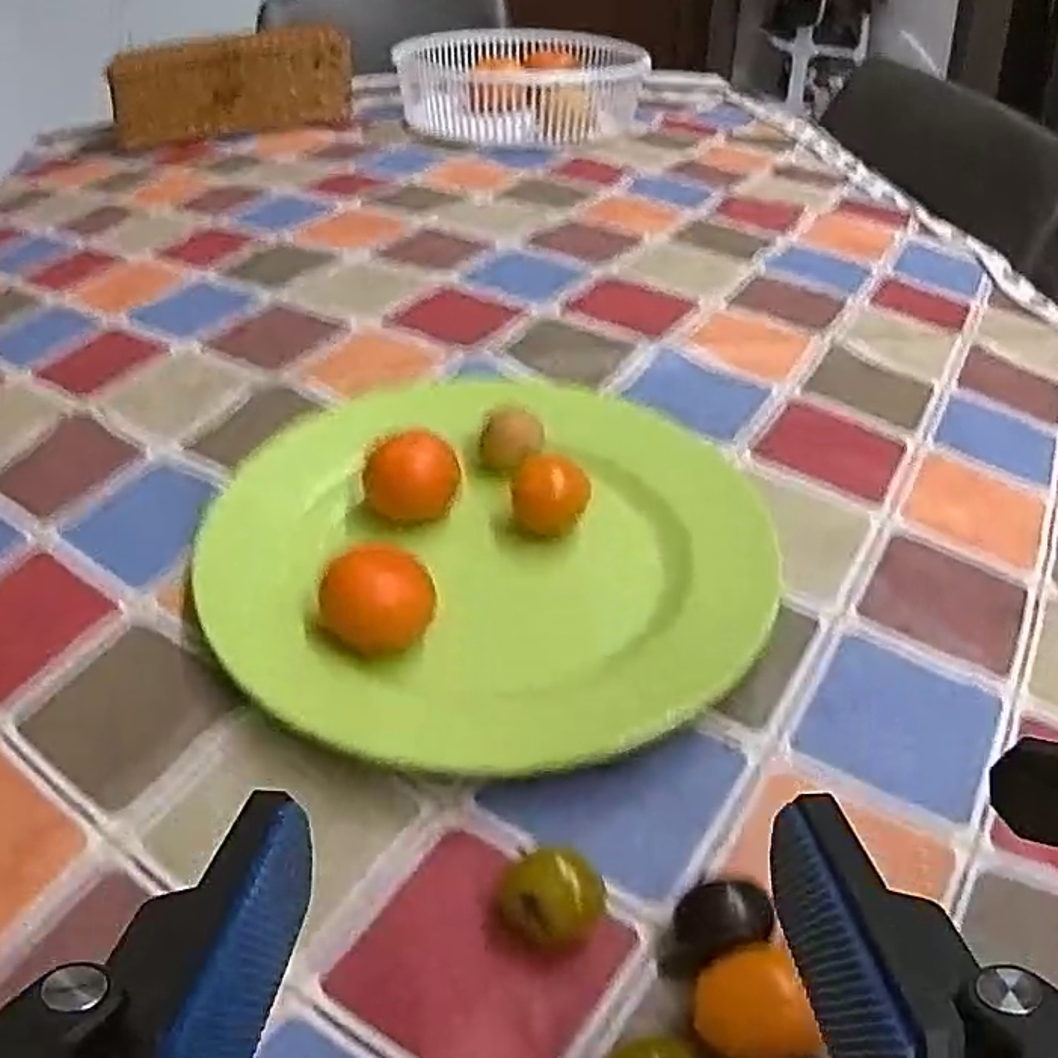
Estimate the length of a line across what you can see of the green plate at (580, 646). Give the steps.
Actual size ≈ 21.7 cm
Edges: (192, 578), (779, 578)
Size in the image = 779 − 192 = 587 px
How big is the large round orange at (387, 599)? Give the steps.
Actual size ≈ 4.0 cm
Edges: (317, 599), (435, 599)
Size in the image = 435 − 317 = 118 px
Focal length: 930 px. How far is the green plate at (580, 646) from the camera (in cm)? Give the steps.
Distance from the camera = focal length × actual size / size in the image = 930 × 21.7 / 587 = 34.4 cm
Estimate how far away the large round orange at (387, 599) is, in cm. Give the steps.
Distance from the camera = focal length × actual size / size in the image = 930 × 4.0 / 118 = 31.5 cm
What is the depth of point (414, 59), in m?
0.814
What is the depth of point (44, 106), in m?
1.608
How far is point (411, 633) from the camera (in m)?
0.312
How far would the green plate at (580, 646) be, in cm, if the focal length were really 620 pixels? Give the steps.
Distance from the camera = focal length × actual size / size in the image = 620 × 21.7 / 587 = 22.9 cm
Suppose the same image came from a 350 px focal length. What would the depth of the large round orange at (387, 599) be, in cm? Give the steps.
Distance from the camera = focal length × actual size / size in the image = 350 × 4.0 / 118 = 11.9 cm
